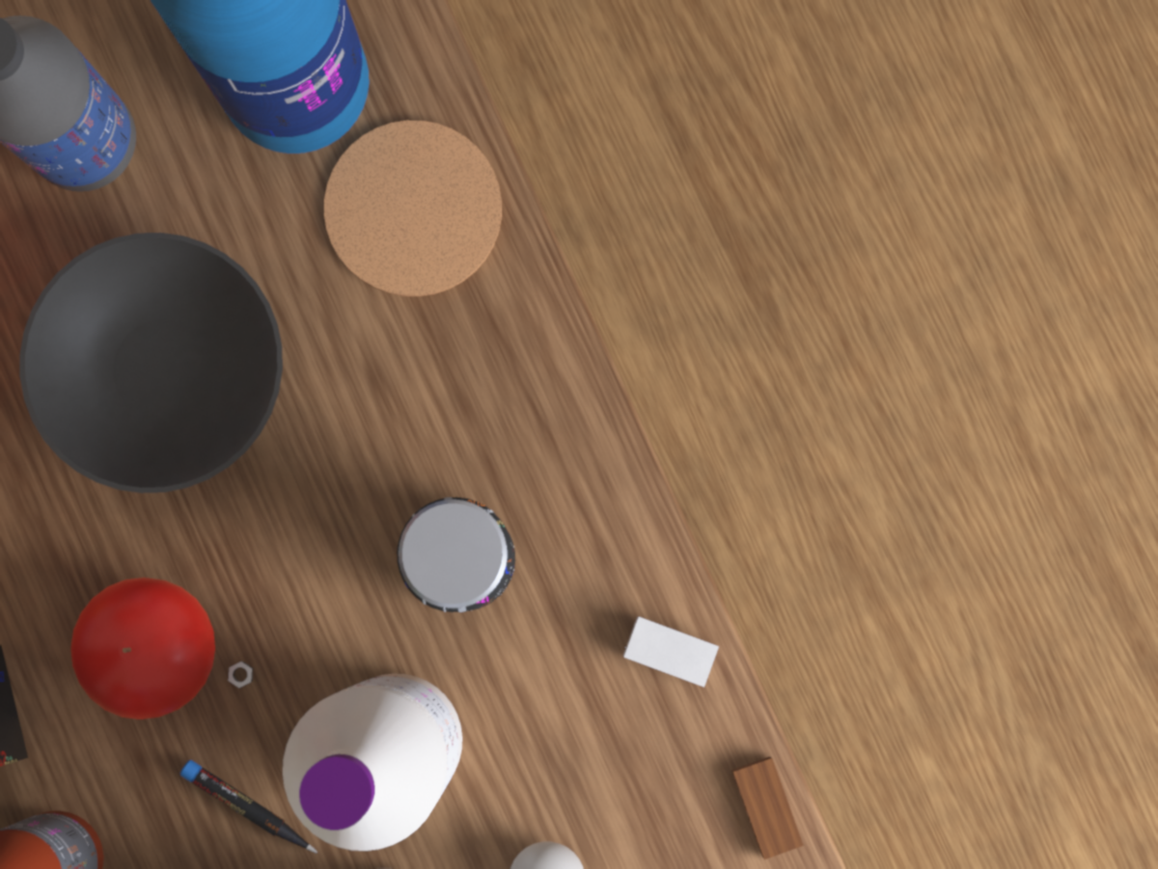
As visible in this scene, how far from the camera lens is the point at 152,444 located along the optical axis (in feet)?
3.60

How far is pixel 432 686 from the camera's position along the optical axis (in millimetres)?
1080

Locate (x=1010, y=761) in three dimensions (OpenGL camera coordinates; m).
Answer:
(0.405, -0.307, -1.796)

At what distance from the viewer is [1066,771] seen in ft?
5.89

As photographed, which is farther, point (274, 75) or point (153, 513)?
point (153, 513)

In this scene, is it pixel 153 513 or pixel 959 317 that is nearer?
pixel 153 513

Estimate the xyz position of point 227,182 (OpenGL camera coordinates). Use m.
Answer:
(-0.205, 0.147, -1.118)

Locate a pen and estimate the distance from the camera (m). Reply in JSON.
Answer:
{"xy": [241, 803], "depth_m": 1.077}

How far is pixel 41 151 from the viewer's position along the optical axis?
1.02m

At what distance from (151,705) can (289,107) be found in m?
0.33

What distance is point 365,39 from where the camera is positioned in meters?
1.13

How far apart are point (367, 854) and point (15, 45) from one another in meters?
0.48

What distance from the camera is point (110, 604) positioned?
1033mm

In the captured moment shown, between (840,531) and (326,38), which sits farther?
(840,531)

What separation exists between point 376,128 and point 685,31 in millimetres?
796

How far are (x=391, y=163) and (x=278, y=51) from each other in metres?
0.19

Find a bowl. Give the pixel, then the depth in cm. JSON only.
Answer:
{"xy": [151, 362], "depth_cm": 110.4}

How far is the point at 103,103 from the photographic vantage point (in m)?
1.04

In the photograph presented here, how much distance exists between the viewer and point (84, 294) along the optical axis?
42.84 inches
